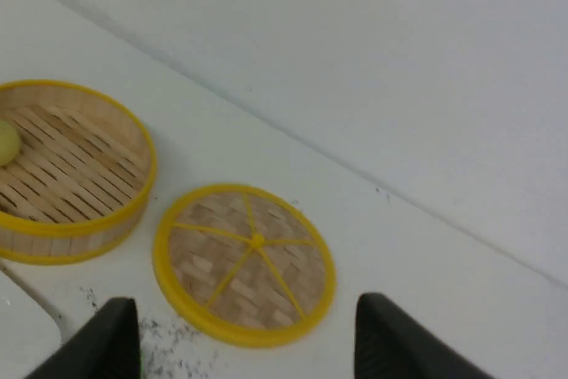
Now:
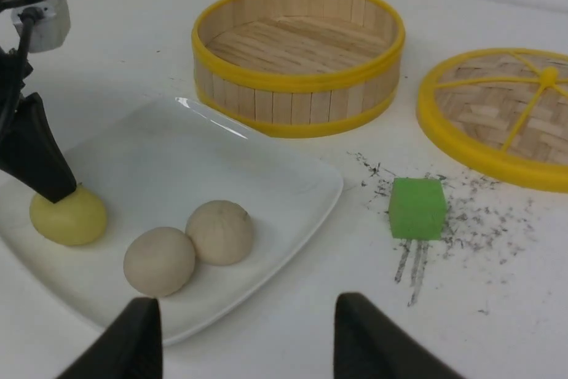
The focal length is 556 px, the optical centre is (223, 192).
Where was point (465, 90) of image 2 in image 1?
[193, 236]
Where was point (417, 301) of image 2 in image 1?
out of view
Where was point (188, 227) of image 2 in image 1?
out of view
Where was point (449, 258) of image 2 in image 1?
out of view
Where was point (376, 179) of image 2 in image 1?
hidden
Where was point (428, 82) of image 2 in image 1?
[168, 216]
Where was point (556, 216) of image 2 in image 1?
[230, 374]
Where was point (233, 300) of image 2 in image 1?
out of view
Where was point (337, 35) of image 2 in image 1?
[100, 144]
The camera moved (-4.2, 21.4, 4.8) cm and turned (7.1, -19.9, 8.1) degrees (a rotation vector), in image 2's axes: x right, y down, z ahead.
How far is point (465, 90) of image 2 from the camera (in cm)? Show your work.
Same point in image 1: (193, 236)
Lens distortion: small
Corrected for the turn = (193, 236) rotated by (-7.1, 19.9, -8.1) degrees = (404, 300)
Parallax in y = 300 - 90 = 210 px
Pixels from centre = 300 - 192 = 108 px
Depth = (focal length * move down - pixels from centre * move ahead) / parallax = (556 * 21.4 - 108 * 4.8) / 210 = (11898.4 - 518.4) / 210 = 11380 / 210 = 54.2 cm
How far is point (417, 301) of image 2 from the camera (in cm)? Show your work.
Same point in image 1: out of view, so can't triangulate
Depth by eye ≈ 39.4 cm
